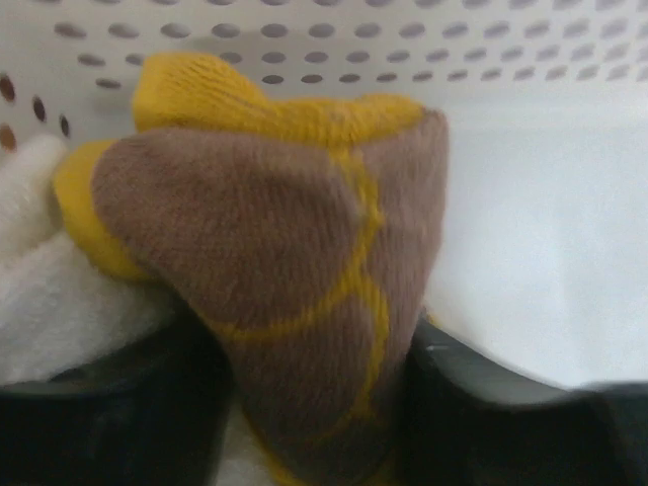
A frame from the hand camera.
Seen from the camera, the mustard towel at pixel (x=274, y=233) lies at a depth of 82 millimetres.
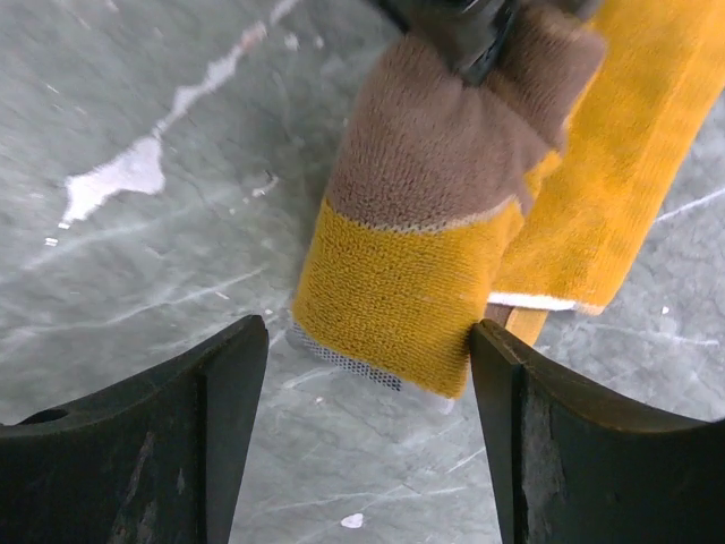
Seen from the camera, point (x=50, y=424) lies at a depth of 73 millimetres.
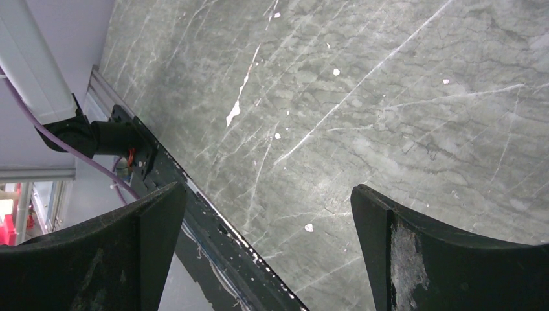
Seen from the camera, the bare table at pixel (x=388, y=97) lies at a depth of 245 millimetres.
